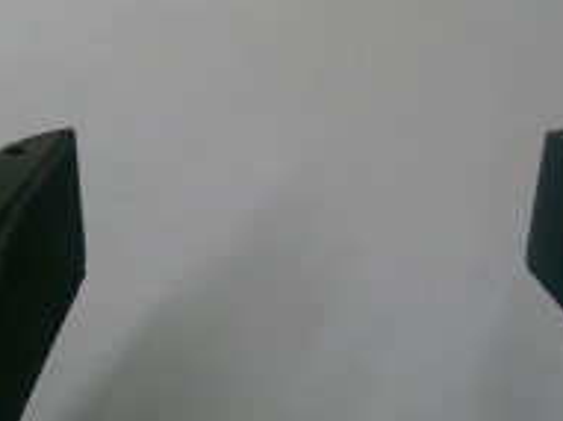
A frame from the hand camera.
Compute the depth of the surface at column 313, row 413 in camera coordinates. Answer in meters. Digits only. 0.140
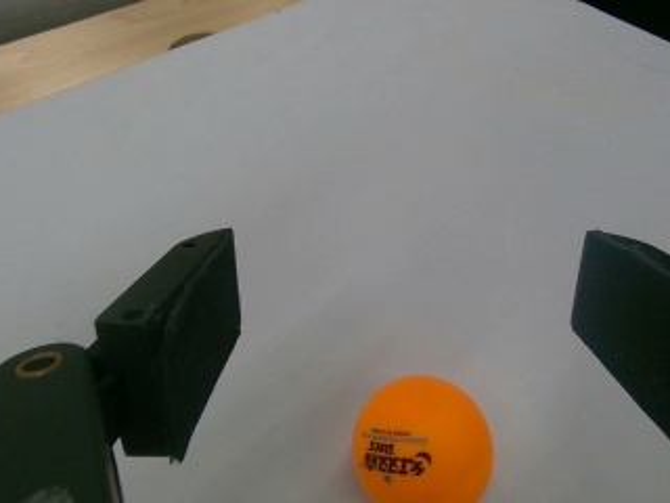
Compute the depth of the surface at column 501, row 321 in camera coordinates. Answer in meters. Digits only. 0.177
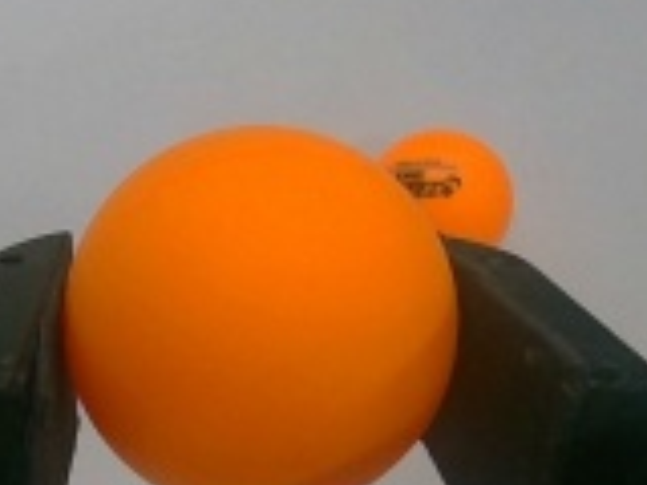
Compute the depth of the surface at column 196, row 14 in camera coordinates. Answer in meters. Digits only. 0.300
